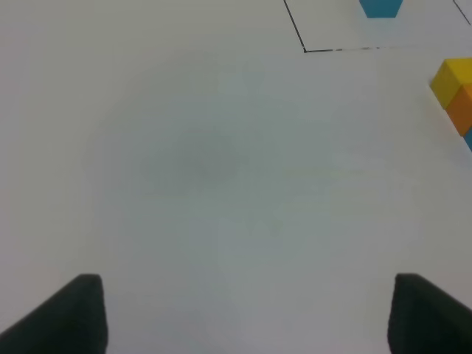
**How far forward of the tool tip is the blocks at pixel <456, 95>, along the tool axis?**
Roughly 361mm.

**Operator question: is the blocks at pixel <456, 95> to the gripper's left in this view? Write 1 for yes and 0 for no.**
0

